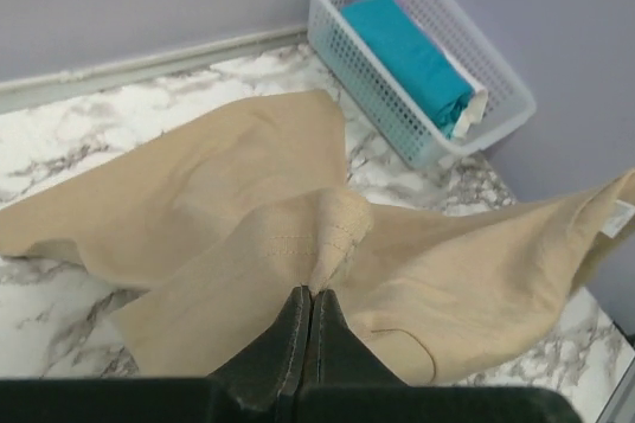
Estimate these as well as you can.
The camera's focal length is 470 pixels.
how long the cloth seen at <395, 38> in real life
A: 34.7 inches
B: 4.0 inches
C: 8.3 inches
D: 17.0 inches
C
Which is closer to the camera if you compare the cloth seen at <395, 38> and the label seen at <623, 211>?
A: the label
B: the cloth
A
